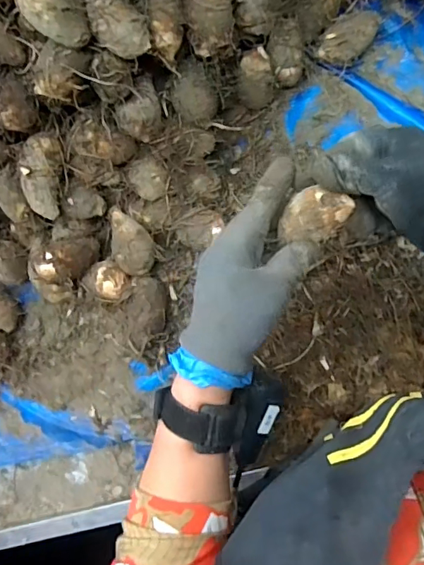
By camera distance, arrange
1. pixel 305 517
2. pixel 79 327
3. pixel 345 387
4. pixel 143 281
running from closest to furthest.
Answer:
pixel 305 517, pixel 345 387, pixel 143 281, pixel 79 327

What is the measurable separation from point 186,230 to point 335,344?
181 mm

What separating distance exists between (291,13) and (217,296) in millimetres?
322

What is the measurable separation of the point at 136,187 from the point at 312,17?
0.245 m

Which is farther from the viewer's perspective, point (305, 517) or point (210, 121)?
point (210, 121)

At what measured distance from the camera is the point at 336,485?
0.248m

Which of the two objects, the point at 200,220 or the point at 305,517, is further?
the point at 200,220

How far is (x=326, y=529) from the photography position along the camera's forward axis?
0.227m

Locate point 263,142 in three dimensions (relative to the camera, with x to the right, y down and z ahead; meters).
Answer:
(0.055, -0.149, 0.492)

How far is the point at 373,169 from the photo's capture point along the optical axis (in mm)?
299

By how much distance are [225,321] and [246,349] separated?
2.5cm

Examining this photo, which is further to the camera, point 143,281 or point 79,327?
point 79,327

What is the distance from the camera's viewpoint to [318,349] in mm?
445

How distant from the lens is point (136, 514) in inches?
13.08

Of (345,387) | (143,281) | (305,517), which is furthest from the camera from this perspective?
(143,281)

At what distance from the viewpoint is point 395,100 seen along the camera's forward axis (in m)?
0.461

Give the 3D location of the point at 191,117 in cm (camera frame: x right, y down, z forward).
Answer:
(-1.9, -15.9, 44.6)

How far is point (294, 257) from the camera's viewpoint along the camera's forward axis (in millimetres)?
329

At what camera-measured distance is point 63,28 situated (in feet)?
1.122

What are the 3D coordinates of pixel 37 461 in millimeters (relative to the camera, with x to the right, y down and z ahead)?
(-198, 204, 541)

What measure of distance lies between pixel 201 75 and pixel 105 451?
40.5cm

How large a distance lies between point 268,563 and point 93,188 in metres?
0.367

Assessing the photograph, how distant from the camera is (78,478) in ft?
1.722
